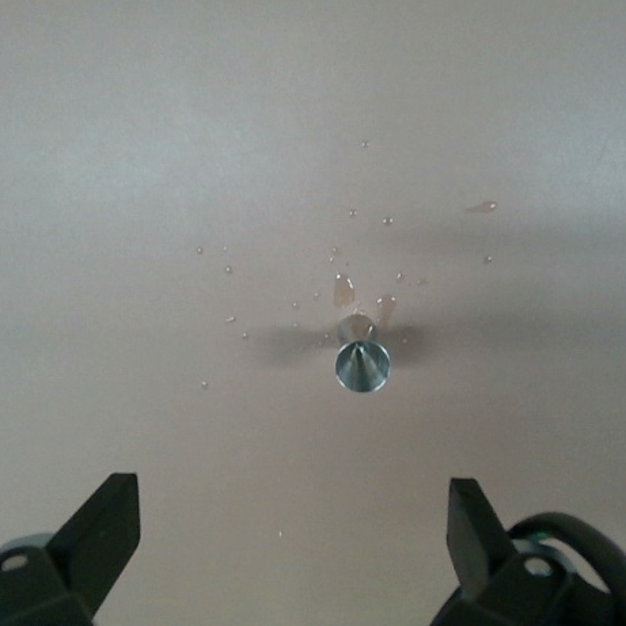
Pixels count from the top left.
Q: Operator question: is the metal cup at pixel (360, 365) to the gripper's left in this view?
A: no
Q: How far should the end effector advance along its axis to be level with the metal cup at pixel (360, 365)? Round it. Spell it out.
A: thirty centimetres
